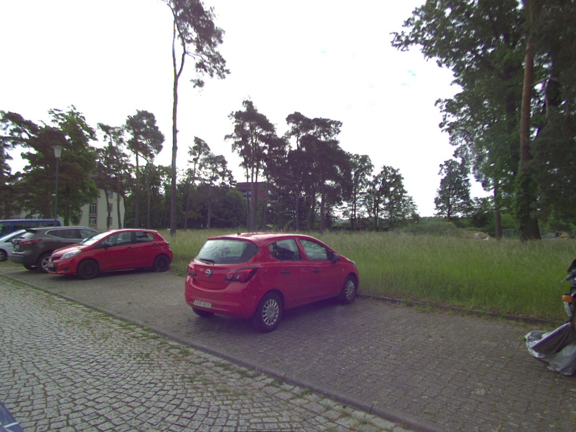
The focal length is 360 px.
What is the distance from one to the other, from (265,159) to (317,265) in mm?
52613

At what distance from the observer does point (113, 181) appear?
2986 inches

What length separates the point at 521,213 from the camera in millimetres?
22564

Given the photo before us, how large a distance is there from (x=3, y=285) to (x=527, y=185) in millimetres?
25628

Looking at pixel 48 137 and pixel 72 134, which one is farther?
pixel 72 134

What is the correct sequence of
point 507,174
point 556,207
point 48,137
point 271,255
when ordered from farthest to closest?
point 48,137 → point 507,174 → point 556,207 → point 271,255

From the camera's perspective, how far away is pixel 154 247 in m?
12.2

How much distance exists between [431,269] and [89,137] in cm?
6009

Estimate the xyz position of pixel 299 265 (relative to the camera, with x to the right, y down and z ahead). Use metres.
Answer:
(0.19, 0.79, 6.00)

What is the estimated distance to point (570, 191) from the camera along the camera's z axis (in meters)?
18.2

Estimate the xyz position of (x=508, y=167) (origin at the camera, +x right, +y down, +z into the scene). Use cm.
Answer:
(1442, -312, 2446)

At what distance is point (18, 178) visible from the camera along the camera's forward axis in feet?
126

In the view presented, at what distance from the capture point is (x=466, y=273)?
8.02 m

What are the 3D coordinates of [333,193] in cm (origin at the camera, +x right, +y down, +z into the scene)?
(683, -337, 5487)

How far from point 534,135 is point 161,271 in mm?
21810

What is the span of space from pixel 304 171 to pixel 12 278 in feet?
154

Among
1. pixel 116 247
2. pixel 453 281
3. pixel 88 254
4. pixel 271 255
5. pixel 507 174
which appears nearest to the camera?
pixel 271 255

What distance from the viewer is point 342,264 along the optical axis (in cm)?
716

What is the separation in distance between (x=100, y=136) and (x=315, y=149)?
4304 cm

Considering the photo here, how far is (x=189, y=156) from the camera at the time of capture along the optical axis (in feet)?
256

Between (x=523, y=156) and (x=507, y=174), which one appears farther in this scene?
(x=507, y=174)

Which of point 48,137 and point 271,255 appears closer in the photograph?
point 271,255

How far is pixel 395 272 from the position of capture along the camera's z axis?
27.4 ft
